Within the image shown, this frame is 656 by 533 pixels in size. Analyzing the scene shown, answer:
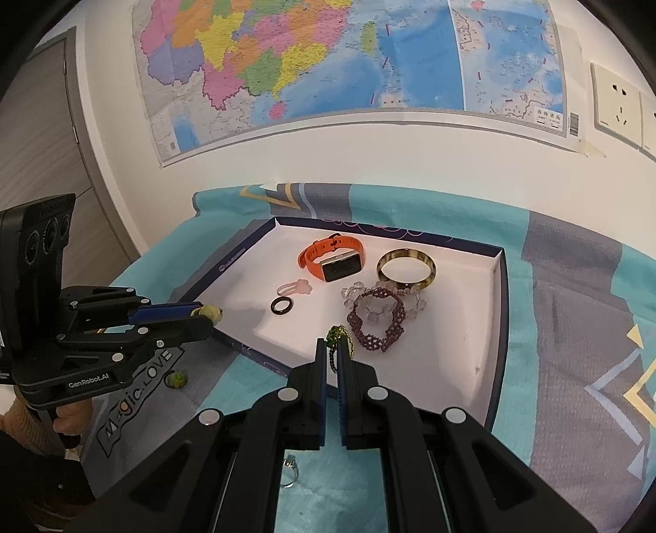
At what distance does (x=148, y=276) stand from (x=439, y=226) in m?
0.468

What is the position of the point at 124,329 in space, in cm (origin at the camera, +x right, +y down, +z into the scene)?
(-27.6, 6.1, 25.1)

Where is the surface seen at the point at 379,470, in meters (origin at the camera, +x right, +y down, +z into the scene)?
(0.031, 0.118, 0.124)

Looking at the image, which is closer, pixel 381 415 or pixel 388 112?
pixel 381 415

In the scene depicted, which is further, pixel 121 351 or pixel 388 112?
pixel 388 112

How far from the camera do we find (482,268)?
23.2cm

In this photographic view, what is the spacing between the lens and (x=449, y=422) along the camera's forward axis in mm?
62

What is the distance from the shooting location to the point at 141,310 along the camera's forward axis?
0.138 m

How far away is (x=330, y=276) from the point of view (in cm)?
25.8

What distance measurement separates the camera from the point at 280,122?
1.114 feet

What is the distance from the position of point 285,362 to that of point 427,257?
0.578 feet

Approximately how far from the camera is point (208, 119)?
0.394 m

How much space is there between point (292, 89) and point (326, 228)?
8.93 inches

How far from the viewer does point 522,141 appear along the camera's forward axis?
0.192 meters

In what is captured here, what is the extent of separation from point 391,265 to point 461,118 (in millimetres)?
202

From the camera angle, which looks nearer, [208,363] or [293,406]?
[293,406]

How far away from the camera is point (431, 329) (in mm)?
197
